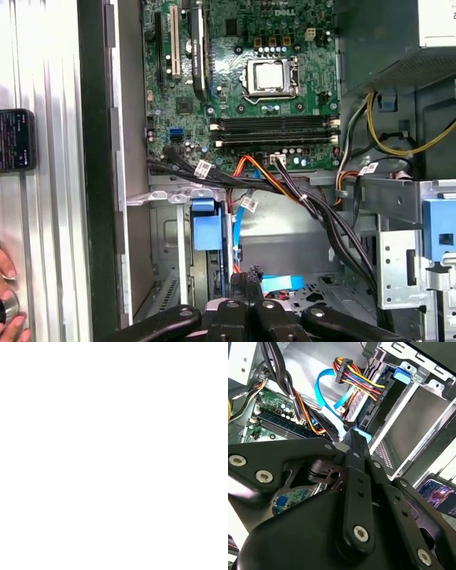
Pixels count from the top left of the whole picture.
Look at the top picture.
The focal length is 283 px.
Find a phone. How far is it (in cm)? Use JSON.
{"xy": [14, 139], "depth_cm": 35.5}
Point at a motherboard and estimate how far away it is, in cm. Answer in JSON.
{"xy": [242, 71], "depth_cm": 35.6}
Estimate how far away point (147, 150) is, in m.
0.355
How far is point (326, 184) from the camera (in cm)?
36.4
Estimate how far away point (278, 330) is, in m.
0.094
